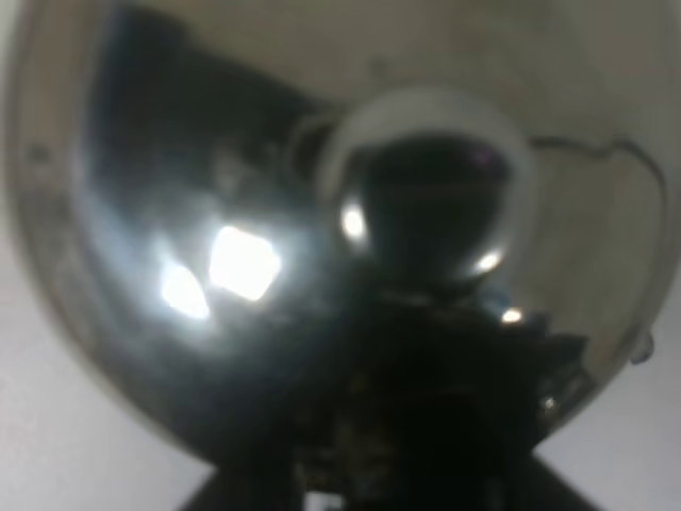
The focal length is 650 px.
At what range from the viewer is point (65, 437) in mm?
157

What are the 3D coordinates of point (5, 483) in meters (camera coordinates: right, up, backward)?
(-0.080, -0.054, -0.156)

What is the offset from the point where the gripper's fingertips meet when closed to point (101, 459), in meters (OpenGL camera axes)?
(-0.061, -0.019, -0.039)

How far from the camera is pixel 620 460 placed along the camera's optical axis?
0.088 metres

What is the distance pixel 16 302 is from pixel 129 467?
0.048 meters

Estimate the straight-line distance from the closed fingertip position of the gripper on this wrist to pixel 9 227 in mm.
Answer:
93

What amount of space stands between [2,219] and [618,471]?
13.7 centimetres

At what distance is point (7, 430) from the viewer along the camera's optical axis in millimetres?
155

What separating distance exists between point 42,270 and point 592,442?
4.88 inches

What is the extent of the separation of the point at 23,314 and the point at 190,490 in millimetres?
80

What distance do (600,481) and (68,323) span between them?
0.121 meters

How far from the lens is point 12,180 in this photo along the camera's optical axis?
0.501 ft

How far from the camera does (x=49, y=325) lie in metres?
0.154

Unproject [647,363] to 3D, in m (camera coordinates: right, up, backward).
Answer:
(0.083, -0.029, -0.178)

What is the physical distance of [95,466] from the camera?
6.26 inches

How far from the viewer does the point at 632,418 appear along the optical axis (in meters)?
0.179

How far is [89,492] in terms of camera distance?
159mm

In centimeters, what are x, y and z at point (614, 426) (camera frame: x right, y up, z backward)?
(7.4, -4.6, -17.9)

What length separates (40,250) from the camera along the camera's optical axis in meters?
0.154
